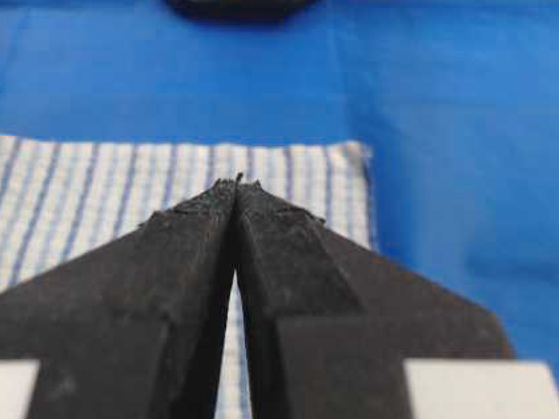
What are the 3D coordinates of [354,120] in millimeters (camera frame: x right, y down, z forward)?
(56, -67, 640)

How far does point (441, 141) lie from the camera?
63.3cm

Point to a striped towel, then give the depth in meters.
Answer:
[81, 212], 0.545 meters

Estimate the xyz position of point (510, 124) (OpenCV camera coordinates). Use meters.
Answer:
(0.172, -0.064, 0.640)

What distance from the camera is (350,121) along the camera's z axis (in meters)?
0.638

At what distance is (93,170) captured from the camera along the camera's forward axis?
58.2cm

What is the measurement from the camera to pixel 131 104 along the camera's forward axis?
638 mm

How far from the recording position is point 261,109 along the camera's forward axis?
64.2 cm

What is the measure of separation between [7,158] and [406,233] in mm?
279

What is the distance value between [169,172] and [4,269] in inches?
18.07

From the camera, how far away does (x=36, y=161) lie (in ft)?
1.922

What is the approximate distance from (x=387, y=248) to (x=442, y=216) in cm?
39.5

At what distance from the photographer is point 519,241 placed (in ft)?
0.408

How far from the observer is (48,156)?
23.25 inches

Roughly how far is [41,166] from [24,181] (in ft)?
0.061
